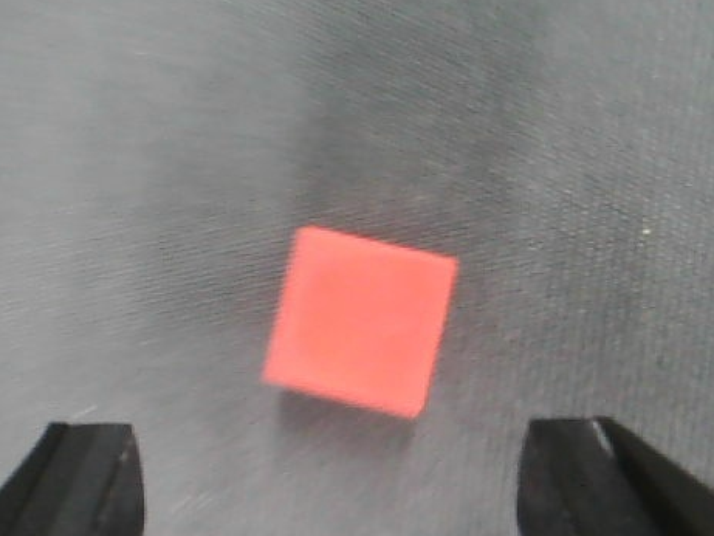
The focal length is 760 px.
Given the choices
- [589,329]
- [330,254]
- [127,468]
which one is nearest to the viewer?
[127,468]

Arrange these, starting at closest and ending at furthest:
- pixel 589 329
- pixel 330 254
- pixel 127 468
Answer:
pixel 127 468, pixel 330 254, pixel 589 329

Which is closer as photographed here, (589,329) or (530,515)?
(530,515)

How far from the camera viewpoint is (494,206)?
0.648 ft

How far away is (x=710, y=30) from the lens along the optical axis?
196 millimetres

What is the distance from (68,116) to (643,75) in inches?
5.84

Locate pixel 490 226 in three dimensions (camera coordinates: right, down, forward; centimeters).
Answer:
(3.4, -1.1, 19.8)

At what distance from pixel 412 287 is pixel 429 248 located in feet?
0.120

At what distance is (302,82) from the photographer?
19.8 centimetres

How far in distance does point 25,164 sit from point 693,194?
0.565 feet

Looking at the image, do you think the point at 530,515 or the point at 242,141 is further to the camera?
the point at 242,141

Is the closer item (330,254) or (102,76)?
(330,254)

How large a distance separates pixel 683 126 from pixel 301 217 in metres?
0.099

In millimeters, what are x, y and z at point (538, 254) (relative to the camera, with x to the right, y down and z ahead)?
(46, -3, 197)

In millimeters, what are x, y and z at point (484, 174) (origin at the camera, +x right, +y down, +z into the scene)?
(32, -24, 198)

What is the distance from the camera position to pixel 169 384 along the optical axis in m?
0.199

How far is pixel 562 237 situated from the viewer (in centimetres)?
19.7

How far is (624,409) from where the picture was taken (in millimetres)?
197

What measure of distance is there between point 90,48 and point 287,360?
0.102 m

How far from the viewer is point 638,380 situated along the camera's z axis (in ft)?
0.645

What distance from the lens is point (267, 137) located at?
199 millimetres

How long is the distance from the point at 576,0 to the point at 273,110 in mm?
82

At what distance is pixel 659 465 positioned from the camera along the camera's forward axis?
9.8cm
